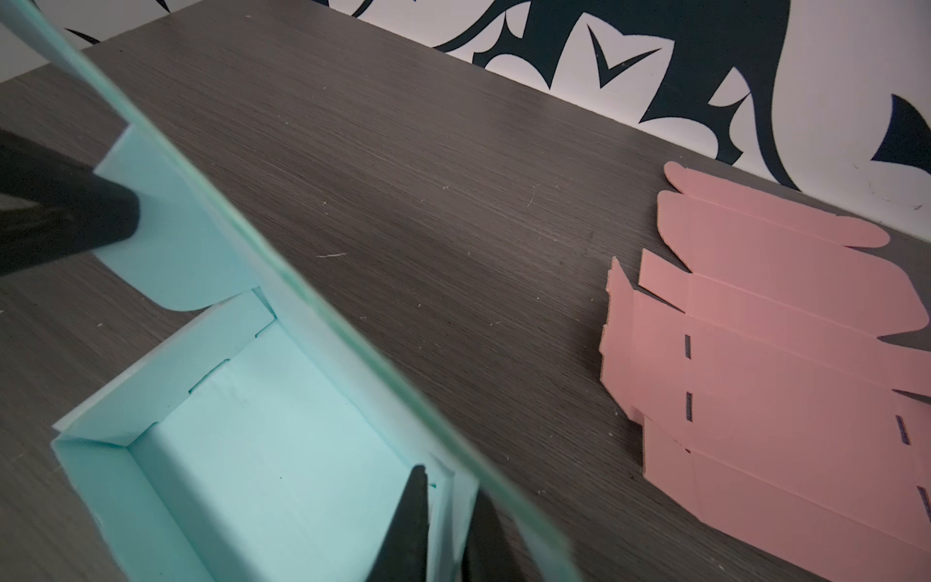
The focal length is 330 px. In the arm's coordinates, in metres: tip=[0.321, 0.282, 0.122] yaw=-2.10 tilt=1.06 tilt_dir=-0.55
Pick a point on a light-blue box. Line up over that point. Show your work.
Light-blue box: at (240, 455)
Where the gripper would land: (436, 504)
Offset right in the picture ≈ -0.112 m
Offset up in the picture ≈ 0.023 m
Picture right, in the arm's axes = (cos(yaw), sin(yaw)) = (cos(-2.10), sin(-2.10)) = (-0.505, -0.863)
Picture up, in the arm's axes = (-sin(yaw), cos(yaw)) = (0.863, -0.505)
Move = offset right × picture right + offset up × picture up = -0.112 × (-0.505, -0.863) + 0.023 × (0.863, -0.505) = (0.076, 0.085) m
New position = tip + move = (0.321, 0.282) + (0.076, 0.085) = (0.397, 0.367) m
Distance to move = √(0.076² + 0.085²) = 0.114 m
Lined up already (within 0.02 m)? 0.114 ≥ 0.02, so no
